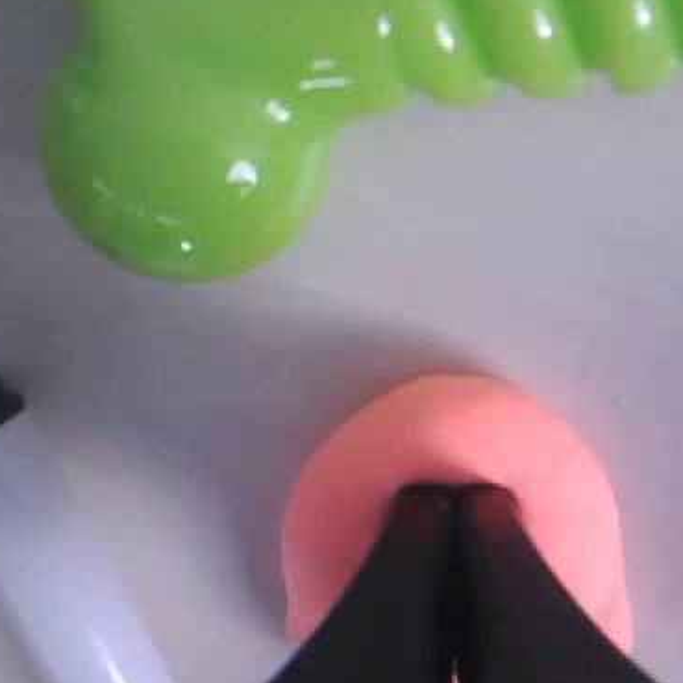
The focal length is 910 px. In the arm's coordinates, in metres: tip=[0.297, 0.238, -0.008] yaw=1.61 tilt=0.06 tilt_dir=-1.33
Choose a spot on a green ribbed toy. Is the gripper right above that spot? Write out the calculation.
Green ribbed toy: at (260, 19)
Going straight down, the gripper lands at: (459, 504)
Offset right in the picture ≈ -0.020 m
Offset up in the picture ≈ 0.068 m
Picture right, in the arm's axes = (cos(yaw), sin(yaw)) = (cos(1.61), sin(1.61)) = (-0.039, 0.999)
Picture up, in the arm's axes = (-sin(yaw), cos(yaw)) = (-0.999, -0.039)
Move = offset right × picture right + offset up × picture up = -0.020 × (-0.039, 0.999) + 0.068 × (-0.999, -0.039) = (-0.067, -0.023) m
Goal = tip + move = (0.297, 0.238) + (-0.067, -0.023) = (0.230, 0.215) m
Distance to move = √((-0.067)² + (-0.023)²) = 0.071 m
Lined up (within 0.02 m)? 0.071 ≥ 0.02, so no
